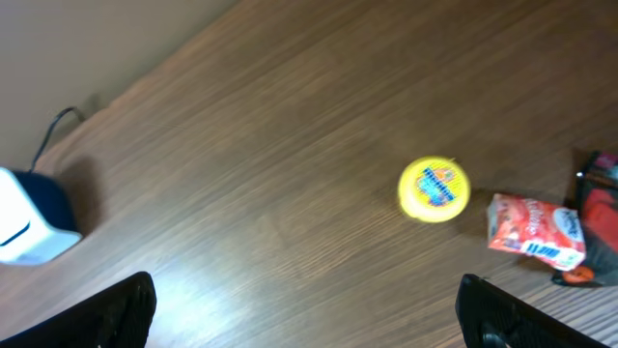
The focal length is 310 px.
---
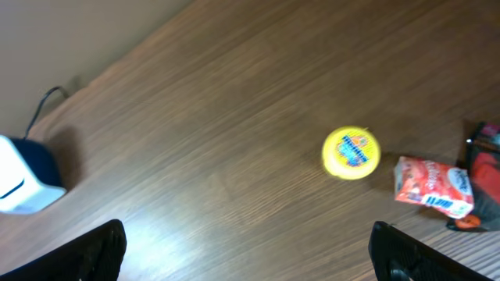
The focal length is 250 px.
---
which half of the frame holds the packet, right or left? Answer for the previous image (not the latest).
Right.
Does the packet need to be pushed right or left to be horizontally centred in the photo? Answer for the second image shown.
Left.
